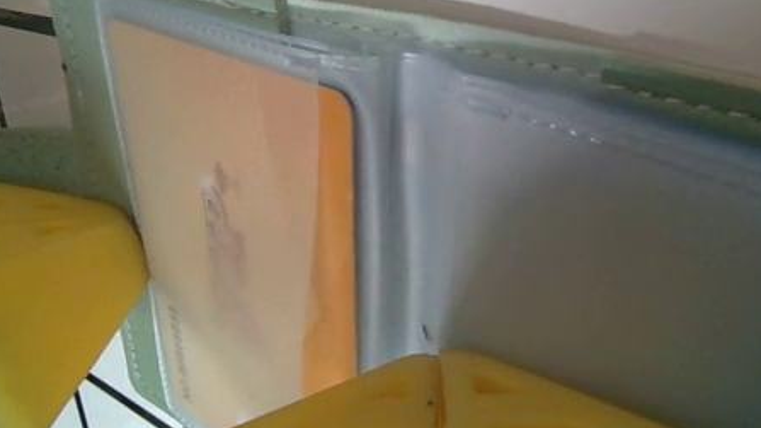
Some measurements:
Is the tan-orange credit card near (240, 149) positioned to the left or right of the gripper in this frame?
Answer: left
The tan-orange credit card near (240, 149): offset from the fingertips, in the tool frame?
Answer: left: 0.029 m / up: 0.028 m / forward: 0.018 m
